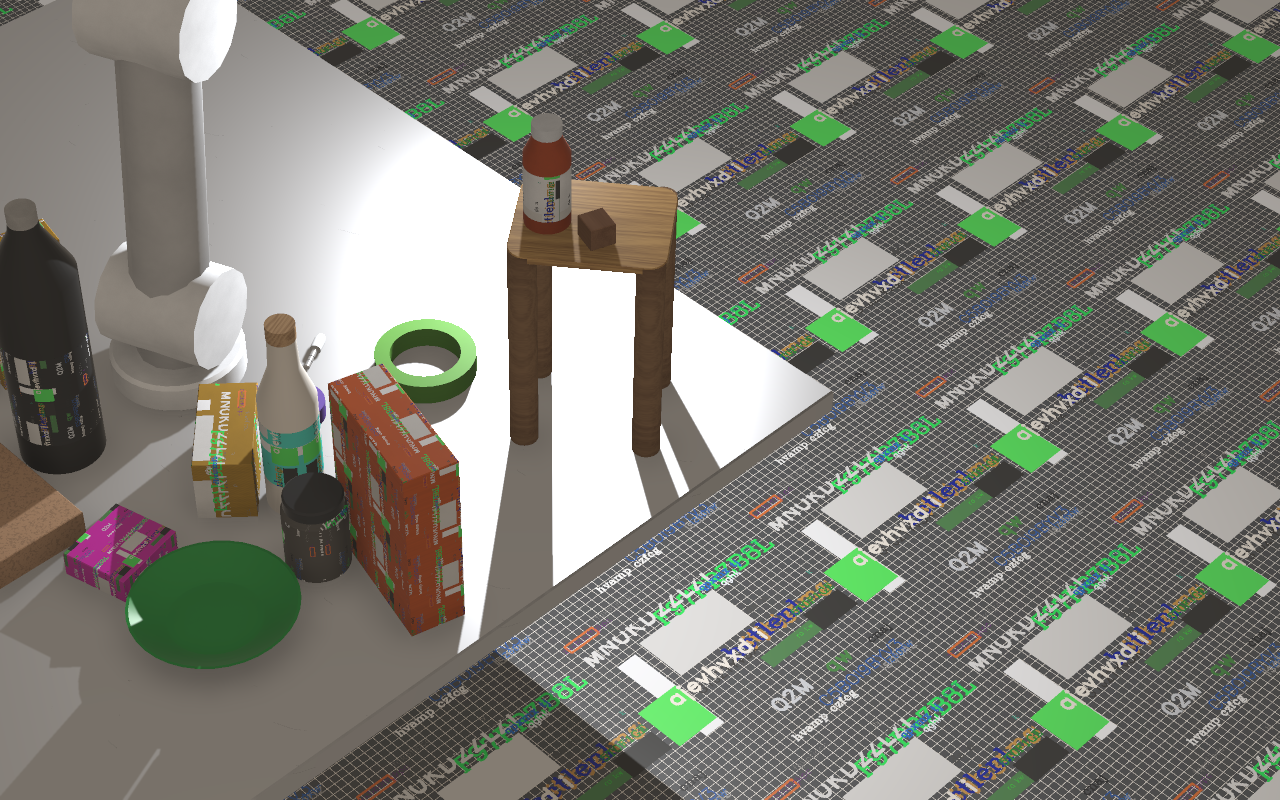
viewer distance to the jar at x=315, y=527 - 2.46 m
lens-to-bottle at x=46, y=348 distance - 2.50 m
direct distance the jar at x=315, y=527–the bottle at x=46, y=348 - 0.32 m
the box at x=226, y=451 camera depth - 2.54 m
